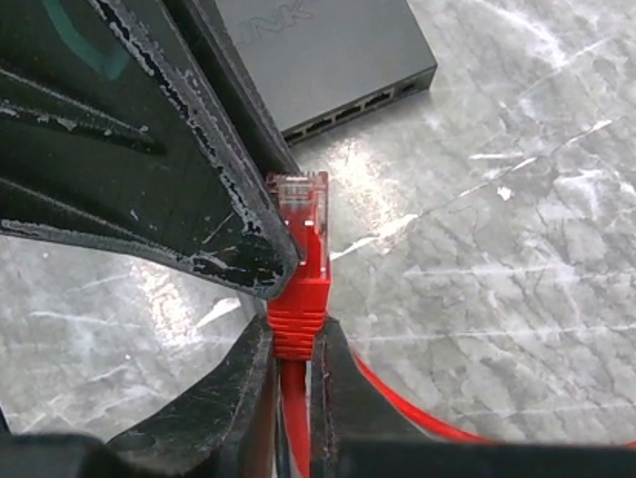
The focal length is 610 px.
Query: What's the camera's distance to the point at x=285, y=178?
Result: 11.6 cm
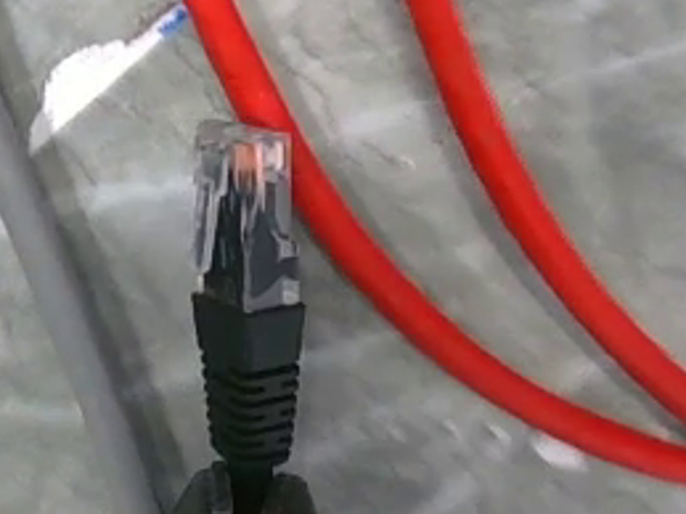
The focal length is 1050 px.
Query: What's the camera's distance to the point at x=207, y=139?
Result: 12.6 cm
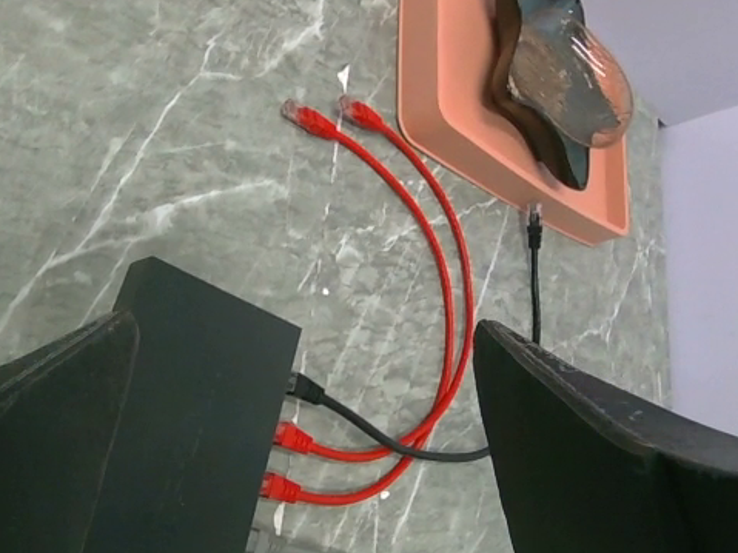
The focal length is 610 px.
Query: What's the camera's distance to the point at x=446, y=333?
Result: 47.9 cm
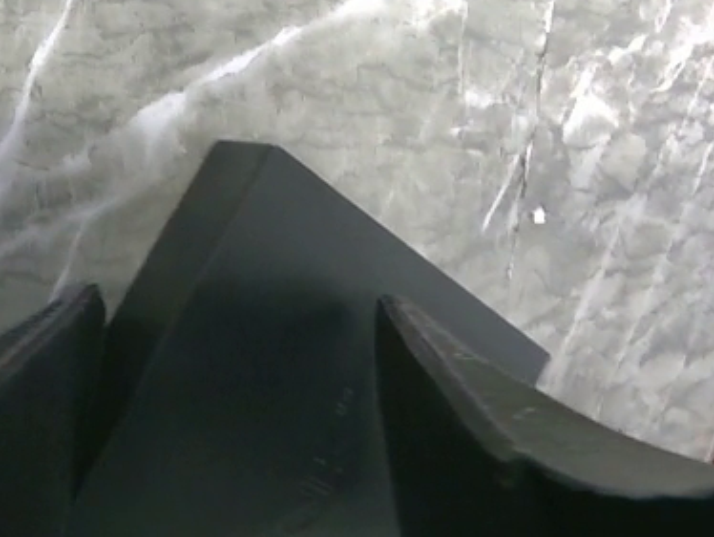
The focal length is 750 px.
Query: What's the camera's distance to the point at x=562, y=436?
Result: 8.5 cm
